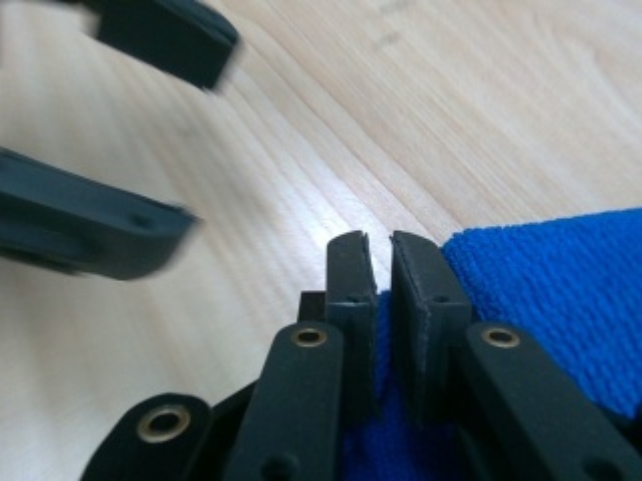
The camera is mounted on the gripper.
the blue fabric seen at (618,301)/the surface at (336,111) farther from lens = the surface at (336,111)
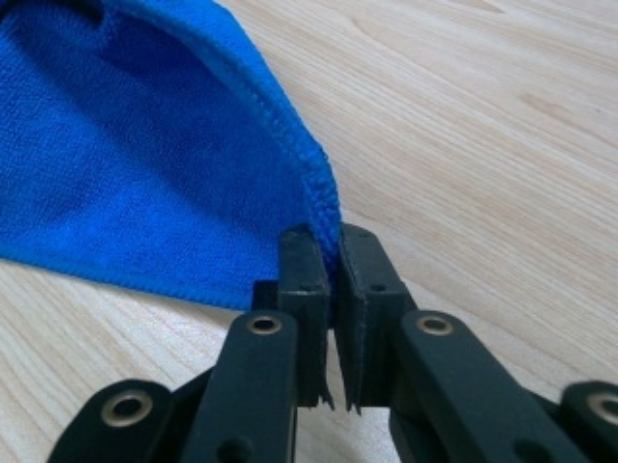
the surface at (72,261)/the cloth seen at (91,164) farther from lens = the cloth seen at (91,164)
